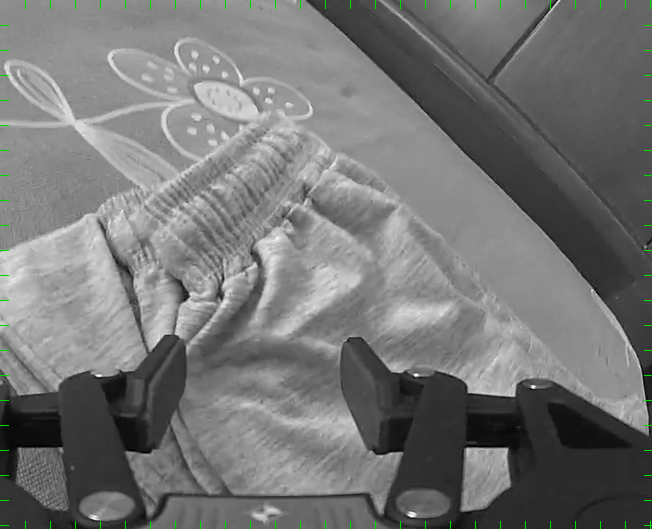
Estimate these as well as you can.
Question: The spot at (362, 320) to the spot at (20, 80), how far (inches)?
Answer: 8.1 in

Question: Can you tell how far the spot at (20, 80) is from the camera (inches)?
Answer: 9.0 in

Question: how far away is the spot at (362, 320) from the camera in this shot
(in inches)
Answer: 7.7 in

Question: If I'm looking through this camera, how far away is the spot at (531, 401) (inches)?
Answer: 3.5 in

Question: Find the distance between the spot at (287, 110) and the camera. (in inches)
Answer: 14.7 in

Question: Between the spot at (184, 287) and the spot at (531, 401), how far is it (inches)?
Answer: 5.1 in

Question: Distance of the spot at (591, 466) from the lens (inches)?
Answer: 2.7 in

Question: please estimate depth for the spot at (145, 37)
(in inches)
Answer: 13.1 in

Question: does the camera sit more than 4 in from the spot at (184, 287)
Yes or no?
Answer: Yes

